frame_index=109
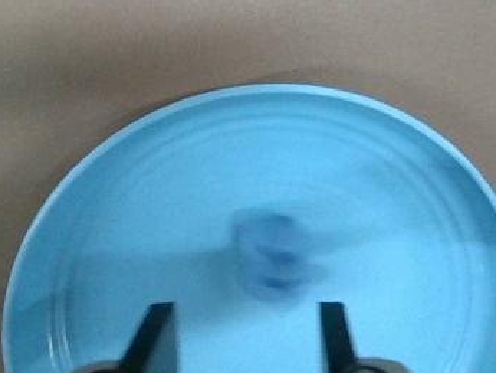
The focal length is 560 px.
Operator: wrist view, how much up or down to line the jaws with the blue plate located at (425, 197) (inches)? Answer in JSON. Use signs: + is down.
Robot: {"down_in": -1.0}
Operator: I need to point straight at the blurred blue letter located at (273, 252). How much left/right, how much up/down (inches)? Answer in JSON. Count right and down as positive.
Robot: {"right_in": 0.3, "down_in": -0.1}
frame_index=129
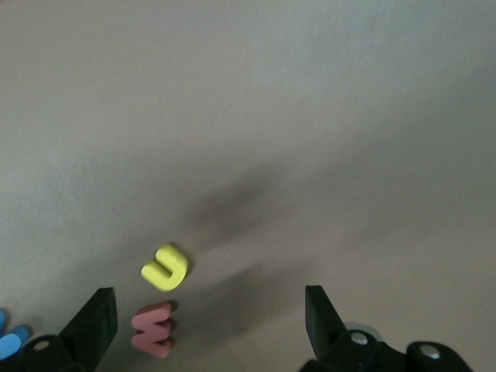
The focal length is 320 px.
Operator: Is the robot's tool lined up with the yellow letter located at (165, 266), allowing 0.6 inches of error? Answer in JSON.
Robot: {"value": false}
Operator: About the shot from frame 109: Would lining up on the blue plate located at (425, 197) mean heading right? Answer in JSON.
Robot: {"value": true}
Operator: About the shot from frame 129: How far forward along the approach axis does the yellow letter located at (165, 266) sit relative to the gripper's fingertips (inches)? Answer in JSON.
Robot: {"value_in": 1.7}
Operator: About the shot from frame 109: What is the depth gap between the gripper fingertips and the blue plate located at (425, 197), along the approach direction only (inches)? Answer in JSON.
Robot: {"value_in": 2.2}
